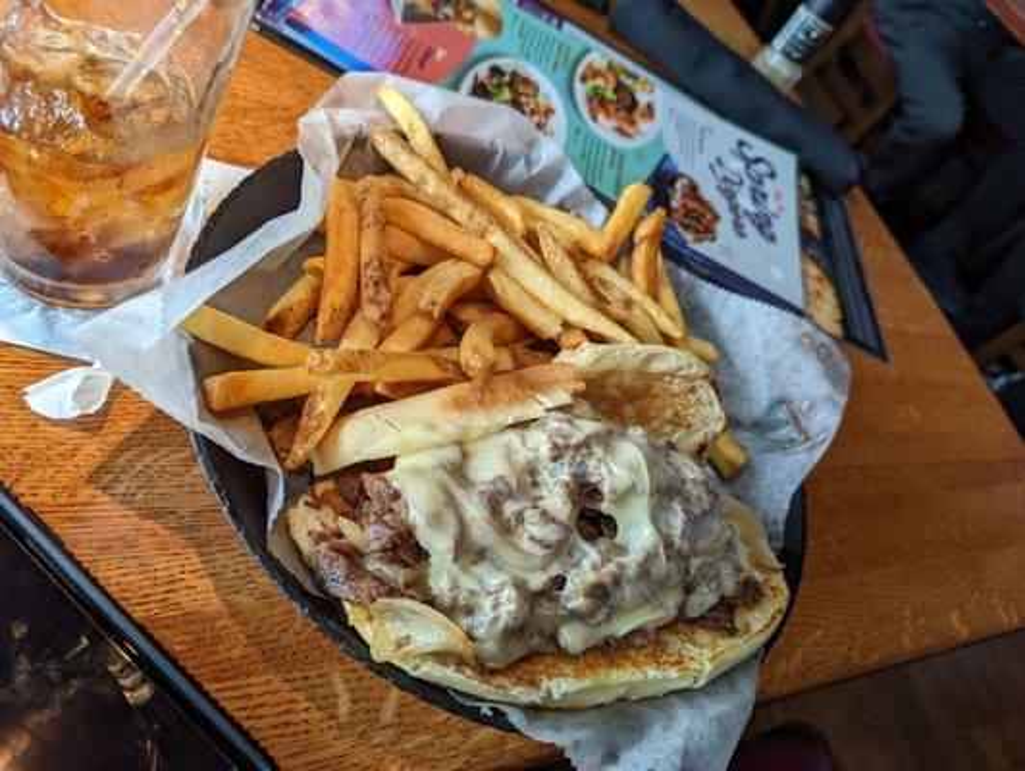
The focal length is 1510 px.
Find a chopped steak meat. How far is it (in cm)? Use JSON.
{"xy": [376, 540], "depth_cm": 53.1}
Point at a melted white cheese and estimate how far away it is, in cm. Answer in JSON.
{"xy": [544, 548], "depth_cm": 53.8}
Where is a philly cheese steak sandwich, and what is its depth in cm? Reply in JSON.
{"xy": [546, 532], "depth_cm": 53.9}
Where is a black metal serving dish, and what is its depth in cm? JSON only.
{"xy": [253, 480], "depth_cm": 56.8}
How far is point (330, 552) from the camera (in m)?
0.537
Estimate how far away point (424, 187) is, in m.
0.636
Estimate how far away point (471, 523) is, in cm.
53.4
